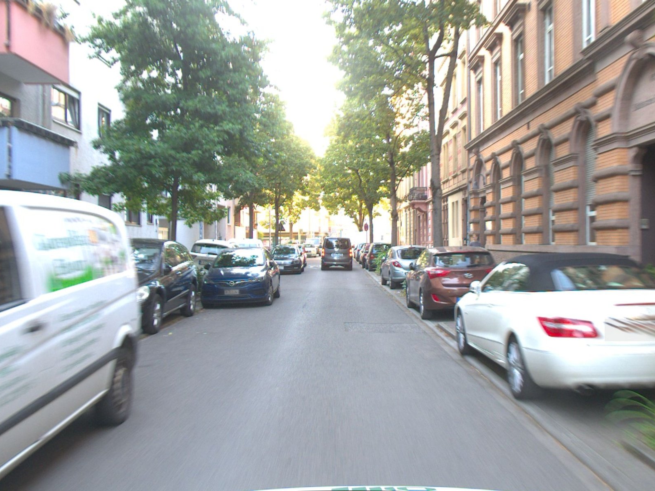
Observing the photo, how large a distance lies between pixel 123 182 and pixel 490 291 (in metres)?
12.0

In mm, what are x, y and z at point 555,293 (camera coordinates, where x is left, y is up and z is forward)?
(-2162, -432, 6197)

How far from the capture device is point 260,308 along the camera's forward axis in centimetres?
1644

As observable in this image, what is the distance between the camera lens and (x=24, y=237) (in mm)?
4183

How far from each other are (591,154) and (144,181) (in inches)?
491

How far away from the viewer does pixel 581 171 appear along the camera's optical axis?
18.2 meters

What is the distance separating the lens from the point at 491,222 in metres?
27.8

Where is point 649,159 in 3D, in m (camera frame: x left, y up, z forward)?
(-7.24, 1.84, 14.60)

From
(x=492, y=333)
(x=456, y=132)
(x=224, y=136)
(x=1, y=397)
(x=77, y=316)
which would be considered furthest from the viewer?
(x=456, y=132)

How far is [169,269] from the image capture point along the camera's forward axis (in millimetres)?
13108

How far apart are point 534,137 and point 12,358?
20.5m

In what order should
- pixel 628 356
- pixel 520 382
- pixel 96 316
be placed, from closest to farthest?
pixel 96 316 → pixel 628 356 → pixel 520 382

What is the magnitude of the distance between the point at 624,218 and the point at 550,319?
9943mm

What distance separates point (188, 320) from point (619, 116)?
1046 centimetres

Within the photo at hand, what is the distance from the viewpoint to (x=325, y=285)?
25393 millimetres

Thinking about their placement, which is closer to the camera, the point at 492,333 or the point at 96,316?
the point at 96,316

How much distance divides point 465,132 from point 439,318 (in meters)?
22.2

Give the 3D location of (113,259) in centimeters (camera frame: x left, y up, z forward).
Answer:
(186, -12, 582)

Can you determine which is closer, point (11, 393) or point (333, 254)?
point (11, 393)

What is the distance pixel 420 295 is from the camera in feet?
46.4

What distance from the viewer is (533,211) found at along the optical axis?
21878mm

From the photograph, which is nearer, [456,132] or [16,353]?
[16,353]

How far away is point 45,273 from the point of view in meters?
4.38
